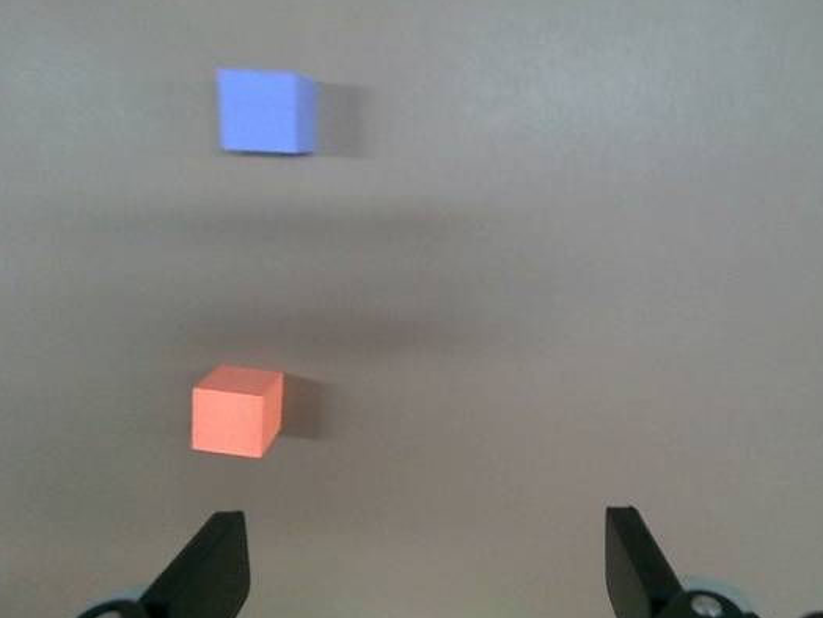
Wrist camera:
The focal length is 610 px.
> If this photo were cropped to just its right half, would most of the blue block located at <266, 106> survive the crop?
no
> If a loop walks image rows from top to bottom, which of the blue block located at <266, 106> or the orange block located at <237, 401> does it hit last?
the orange block
